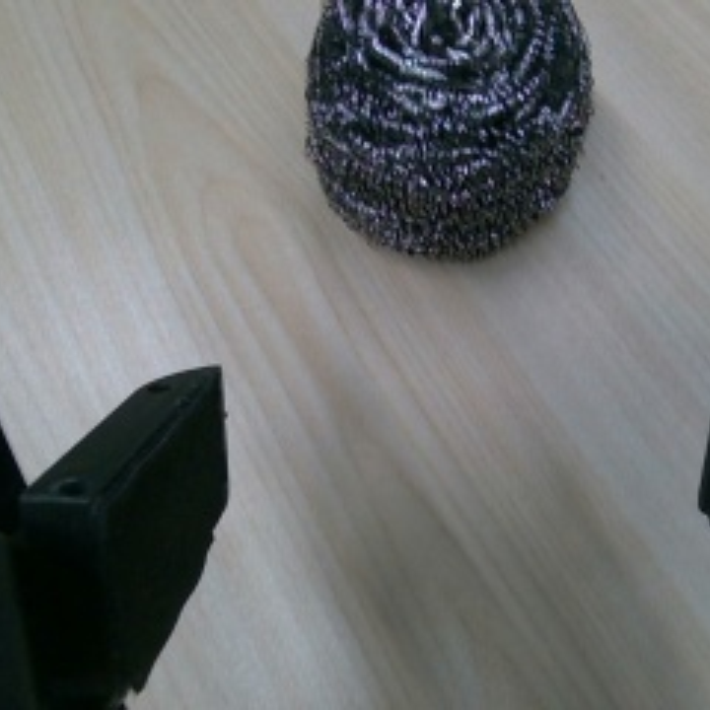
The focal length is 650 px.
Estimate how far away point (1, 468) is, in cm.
24.9
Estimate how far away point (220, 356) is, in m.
0.148
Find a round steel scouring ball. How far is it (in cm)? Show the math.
Position in the image: (448, 81)
Opposite edges: (309, 130), (584, 130)
Apparent size = 584 − 309 = 275 px
Real size ≈ 5.4 cm
Depth = focal length × real size / apparent size = 650 × 5.4 / 275 = 12.8 cm
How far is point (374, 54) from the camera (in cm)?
11.9
